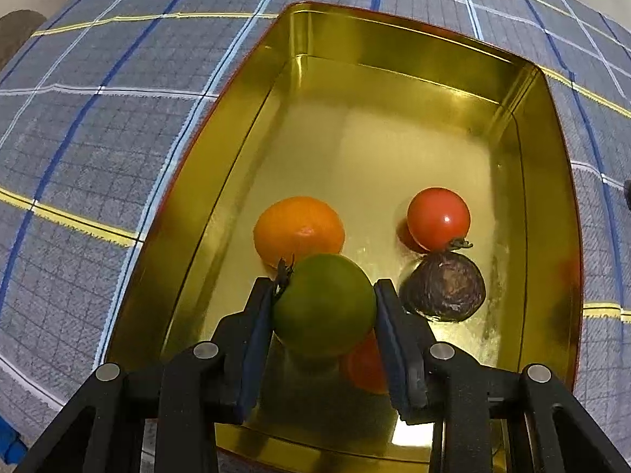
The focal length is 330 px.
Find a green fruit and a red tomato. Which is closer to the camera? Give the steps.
Green fruit: pixel (325, 311), depth ≈ 9.7 cm
Red tomato: pixel (439, 216), depth ≈ 14.5 cm
Depths: 9.7 < 14.5
Closer to the camera: green fruit
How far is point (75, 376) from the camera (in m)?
0.123
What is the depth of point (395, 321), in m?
0.088
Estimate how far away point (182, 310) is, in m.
0.143
